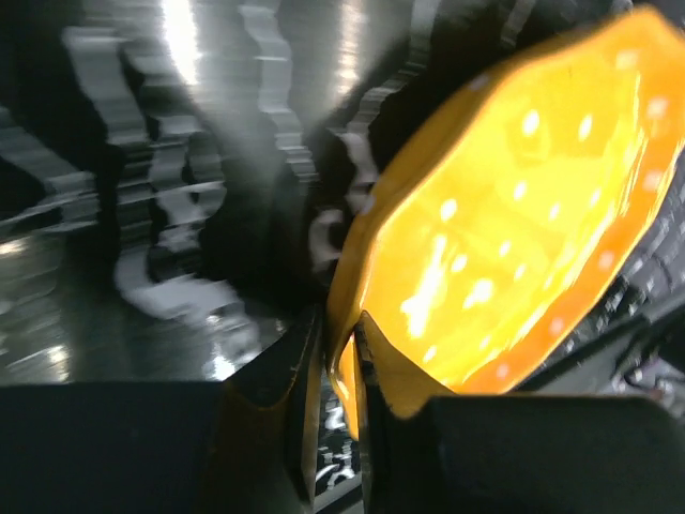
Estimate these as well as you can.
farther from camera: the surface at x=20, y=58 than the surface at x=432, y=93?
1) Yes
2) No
2
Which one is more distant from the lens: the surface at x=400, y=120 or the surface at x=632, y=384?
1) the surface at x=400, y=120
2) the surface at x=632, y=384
2
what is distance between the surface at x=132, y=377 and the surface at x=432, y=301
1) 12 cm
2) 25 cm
1
